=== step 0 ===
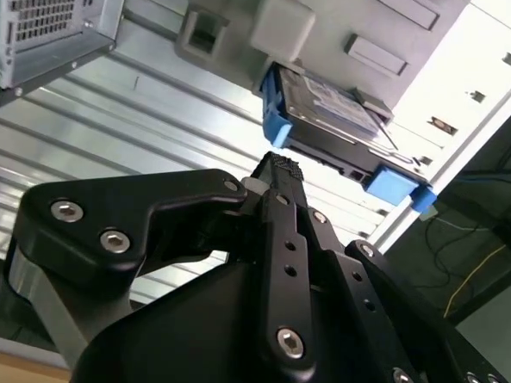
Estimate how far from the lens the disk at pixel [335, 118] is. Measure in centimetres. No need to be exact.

23

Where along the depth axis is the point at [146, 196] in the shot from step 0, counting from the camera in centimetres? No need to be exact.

9

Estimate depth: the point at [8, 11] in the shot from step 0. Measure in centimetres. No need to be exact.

16

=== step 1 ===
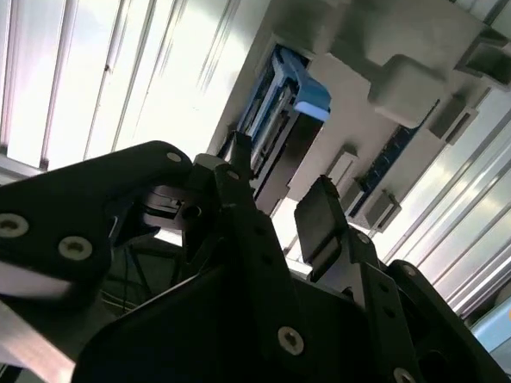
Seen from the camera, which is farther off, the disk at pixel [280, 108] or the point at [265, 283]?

disk at pixel [280, 108]

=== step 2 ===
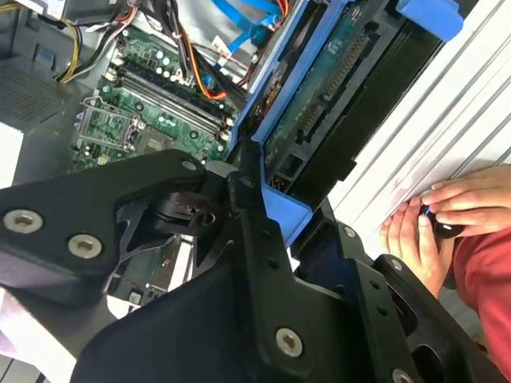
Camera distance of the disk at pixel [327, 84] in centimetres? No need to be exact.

11

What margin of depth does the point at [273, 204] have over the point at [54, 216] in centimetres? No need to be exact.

5

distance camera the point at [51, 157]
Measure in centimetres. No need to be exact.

39

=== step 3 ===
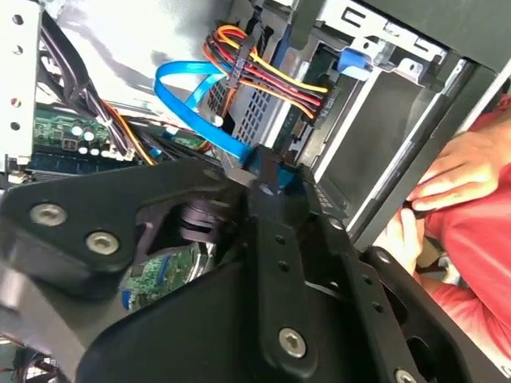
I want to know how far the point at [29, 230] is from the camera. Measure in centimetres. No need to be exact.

6

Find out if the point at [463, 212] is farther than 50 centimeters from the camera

yes

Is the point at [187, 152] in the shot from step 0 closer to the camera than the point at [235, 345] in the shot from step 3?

no

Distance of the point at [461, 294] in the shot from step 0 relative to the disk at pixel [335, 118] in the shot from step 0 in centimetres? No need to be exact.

182

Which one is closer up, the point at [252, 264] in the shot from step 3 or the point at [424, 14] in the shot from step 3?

point at [252, 264] in the shot from step 3

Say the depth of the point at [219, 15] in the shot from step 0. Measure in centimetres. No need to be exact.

30

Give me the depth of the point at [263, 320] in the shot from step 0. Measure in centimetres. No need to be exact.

7

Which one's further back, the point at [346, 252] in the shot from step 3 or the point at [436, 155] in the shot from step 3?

point at [436, 155] in the shot from step 3

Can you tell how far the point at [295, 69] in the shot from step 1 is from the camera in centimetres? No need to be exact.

19

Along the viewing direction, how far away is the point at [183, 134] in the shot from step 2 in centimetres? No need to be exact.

45

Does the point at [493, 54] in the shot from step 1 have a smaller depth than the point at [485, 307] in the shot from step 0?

yes

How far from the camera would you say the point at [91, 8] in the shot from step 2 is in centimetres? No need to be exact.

29

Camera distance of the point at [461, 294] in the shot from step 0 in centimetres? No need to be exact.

167

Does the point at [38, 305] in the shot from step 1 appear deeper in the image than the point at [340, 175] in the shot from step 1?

no

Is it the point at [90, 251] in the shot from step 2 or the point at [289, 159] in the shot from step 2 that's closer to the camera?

point at [90, 251] in the shot from step 2

